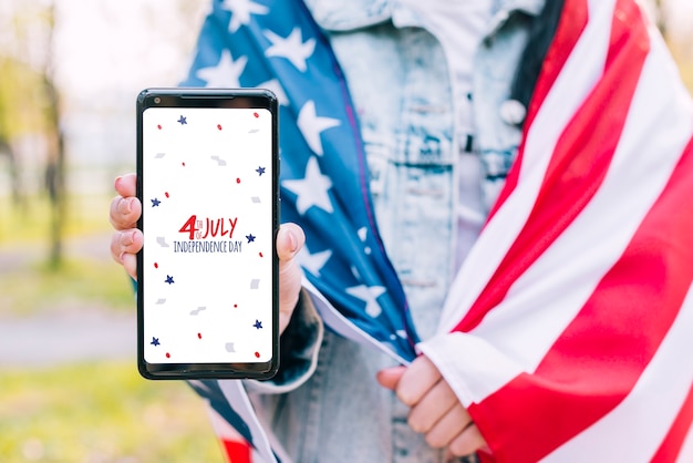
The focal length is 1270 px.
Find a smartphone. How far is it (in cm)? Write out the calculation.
Location: (207, 233)
Edges: (207, 89), (209, 377)
Size in the image = √((209 - 207)² + (377 - 89)²) = 288 px
Physical size ≈ 15.7 cm
Distance from the camera = focal length × physical size / size in the image = 1270 × 15.7 / 288 = 69.2 cm
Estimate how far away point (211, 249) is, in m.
0.694
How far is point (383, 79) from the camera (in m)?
0.789
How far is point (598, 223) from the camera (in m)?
0.738
